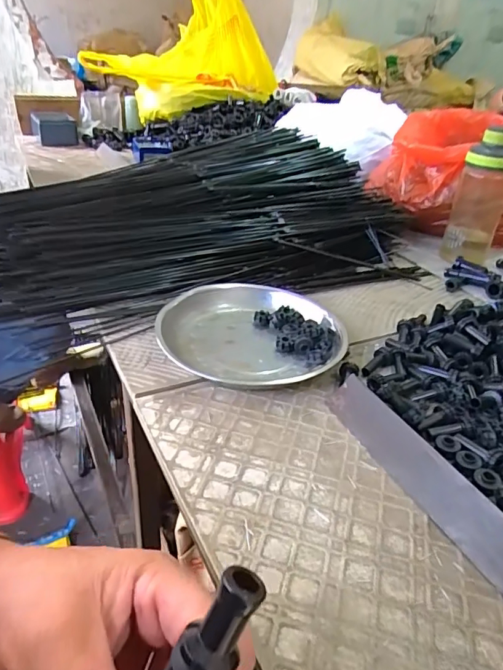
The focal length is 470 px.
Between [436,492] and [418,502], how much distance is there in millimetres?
15

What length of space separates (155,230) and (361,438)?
0.387 meters

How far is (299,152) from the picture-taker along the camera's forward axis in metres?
0.777

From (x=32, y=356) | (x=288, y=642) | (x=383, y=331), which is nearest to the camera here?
(x=288, y=642)

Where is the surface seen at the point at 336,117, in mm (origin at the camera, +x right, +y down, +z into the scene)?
(200, -515, 1117)

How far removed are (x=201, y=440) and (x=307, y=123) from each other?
3.277 ft

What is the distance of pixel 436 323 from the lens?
1.762 feet

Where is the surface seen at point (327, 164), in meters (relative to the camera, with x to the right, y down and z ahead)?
(0.119, -0.267, 0.738)

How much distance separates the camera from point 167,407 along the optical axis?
1.313ft

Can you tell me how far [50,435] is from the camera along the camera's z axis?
144.6 centimetres

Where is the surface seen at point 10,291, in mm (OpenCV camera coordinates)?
(-440, -79, 859)

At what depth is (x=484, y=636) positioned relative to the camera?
0.846ft

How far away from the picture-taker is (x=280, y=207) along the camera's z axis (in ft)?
2.251

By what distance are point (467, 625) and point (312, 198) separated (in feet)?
1.902

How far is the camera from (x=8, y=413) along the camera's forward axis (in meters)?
1.251

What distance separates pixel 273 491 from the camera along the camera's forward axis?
1.092 feet

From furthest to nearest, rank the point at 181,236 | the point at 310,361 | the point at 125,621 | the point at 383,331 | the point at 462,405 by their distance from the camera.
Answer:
the point at 181,236
the point at 383,331
the point at 310,361
the point at 462,405
the point at 125,621

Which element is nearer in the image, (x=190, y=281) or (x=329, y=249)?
(x=190, y=281)

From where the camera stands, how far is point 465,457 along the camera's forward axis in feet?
1.199

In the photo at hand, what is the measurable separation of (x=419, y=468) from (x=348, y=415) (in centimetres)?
7.5

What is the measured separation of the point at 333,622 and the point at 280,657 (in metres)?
0.036

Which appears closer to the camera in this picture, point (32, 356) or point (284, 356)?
point (284, 356)

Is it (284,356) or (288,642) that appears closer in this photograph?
(288,642)
